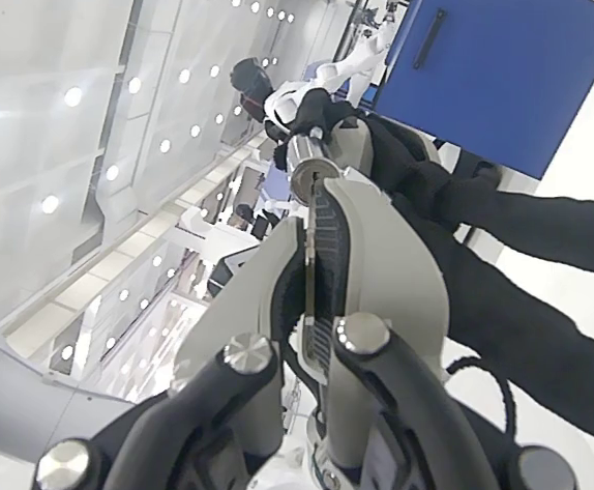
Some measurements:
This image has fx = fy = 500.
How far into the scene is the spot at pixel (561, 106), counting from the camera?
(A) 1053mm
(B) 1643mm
(A) 1053mm
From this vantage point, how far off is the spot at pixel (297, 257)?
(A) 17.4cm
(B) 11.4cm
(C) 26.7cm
(B) 11.4cm
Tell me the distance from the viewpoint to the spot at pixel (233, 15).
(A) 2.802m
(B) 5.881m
(B) 5.881m
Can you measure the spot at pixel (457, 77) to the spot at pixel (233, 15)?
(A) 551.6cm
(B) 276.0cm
(A) 551.6cm
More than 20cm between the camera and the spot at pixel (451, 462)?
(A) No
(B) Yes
(A) No
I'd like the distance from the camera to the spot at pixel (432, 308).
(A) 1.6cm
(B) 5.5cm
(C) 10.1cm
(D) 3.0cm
(C) 10.1cm
